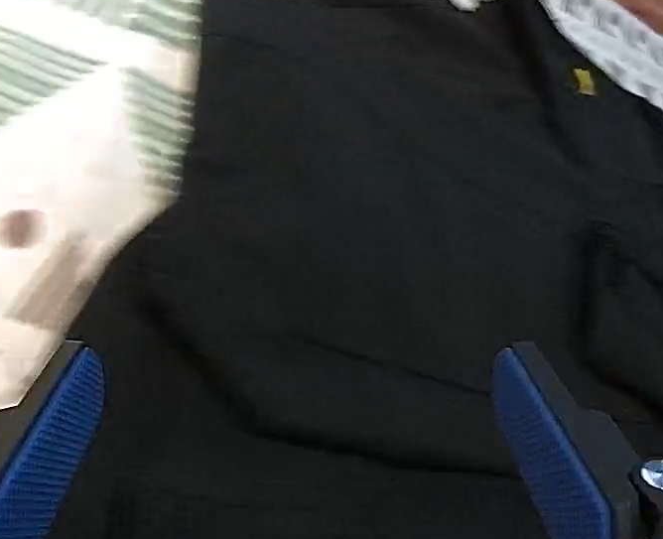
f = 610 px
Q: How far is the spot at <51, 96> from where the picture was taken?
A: 10.0 inches
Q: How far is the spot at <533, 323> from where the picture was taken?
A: 11.8 inches
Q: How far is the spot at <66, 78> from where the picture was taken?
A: 10.3 inches
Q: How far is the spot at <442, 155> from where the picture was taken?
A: 12.9 inches
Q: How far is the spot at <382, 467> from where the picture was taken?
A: 8.9 inches
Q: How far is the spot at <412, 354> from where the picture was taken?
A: 10.1 inches
